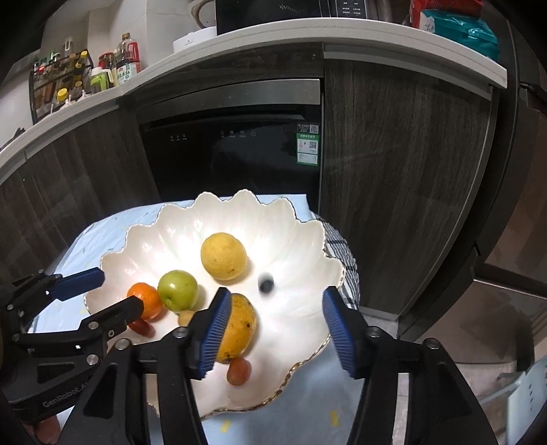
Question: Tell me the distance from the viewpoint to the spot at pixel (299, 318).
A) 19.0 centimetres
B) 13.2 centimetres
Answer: A

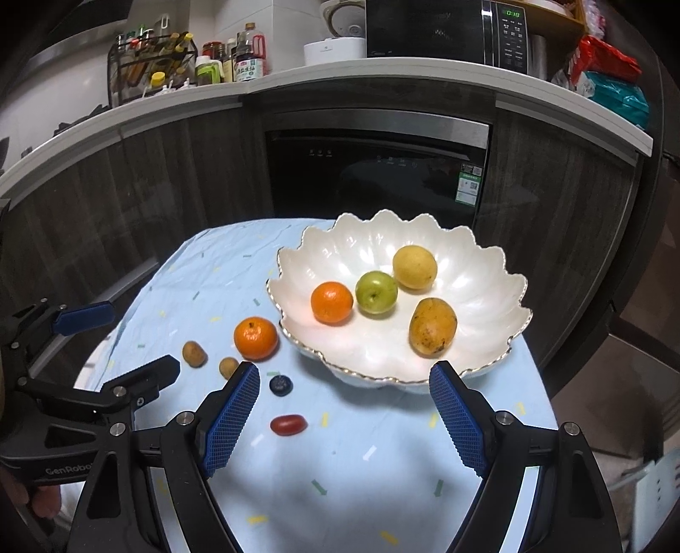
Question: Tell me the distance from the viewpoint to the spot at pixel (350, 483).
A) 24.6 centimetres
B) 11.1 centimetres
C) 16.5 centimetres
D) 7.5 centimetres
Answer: C

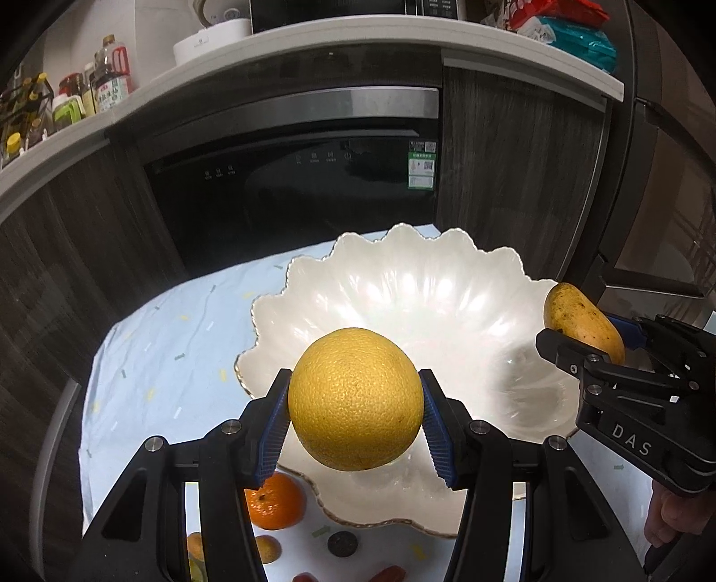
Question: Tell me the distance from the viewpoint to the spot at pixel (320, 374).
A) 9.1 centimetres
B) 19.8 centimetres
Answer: A

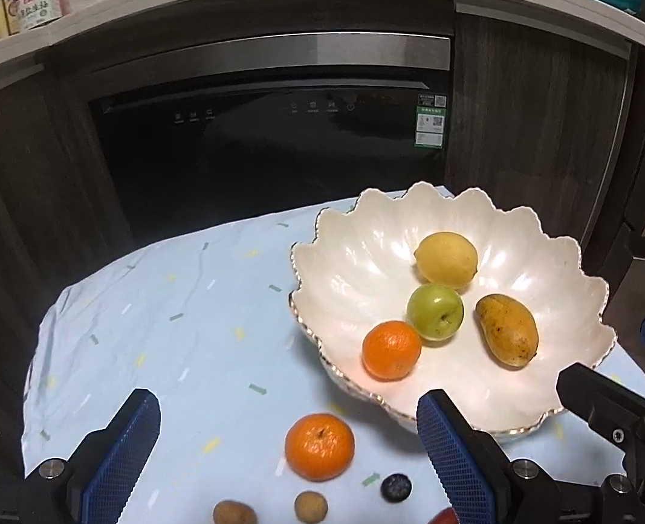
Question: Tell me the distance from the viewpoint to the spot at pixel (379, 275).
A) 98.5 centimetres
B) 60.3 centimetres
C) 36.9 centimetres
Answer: C

